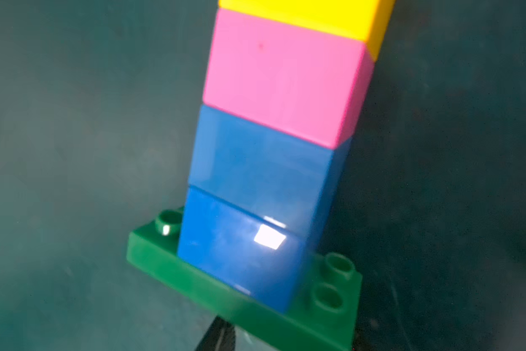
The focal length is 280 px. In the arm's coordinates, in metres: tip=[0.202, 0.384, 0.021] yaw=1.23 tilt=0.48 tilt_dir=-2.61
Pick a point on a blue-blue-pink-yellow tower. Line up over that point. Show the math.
Blue-blue-pink-yellow tower: pixel (285, 81)
Going straight down, the gripper lands at: (286, 310)
Gap right in the image ≈ 0.010 m
Gap up in the image ≈ 0.073 m
Image right, in the arm's axes = (cos(yaw), sin(yaw)) = (cos(1.23), sin(1.23)) = (0.334, 0.942)
Image up, in the arm's axes = (-sin(yaw), cos(yaw)) = (-0.942, 0.334)
Move = gap right · image right + gap up · image up = 0.010 · (0.334, 0.942) + 0.073 · (-0.942, 0.334) = (-0.065, 0.034) m
Target = tip + move = (0.202, 0.384) + (-0.065, 0.034) = (0.137, 0.418) m
Length of the move = √((-0.065)² + 0.034²) = 0.073 m
Lined up already (within 0.02 m)? 0.073 ≥ 0.02, so no
